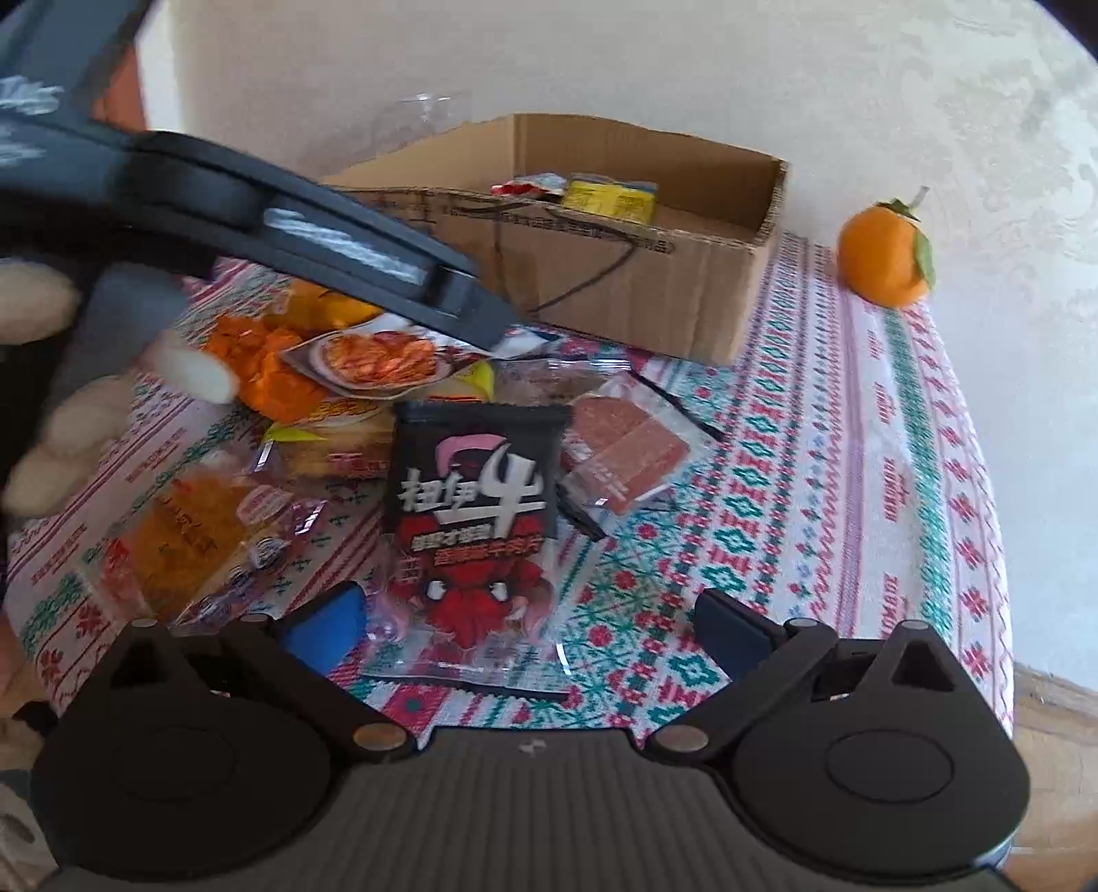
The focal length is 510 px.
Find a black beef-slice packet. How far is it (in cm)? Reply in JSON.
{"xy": [447, 447], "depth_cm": 14.8}
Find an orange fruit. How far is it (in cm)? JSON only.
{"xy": [886, 264], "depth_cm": 29.2}
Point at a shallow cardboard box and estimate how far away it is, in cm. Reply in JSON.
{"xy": [672, 286], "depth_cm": 20.4}
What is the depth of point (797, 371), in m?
0.249
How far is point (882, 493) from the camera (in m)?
0.189
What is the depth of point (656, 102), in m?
0.373
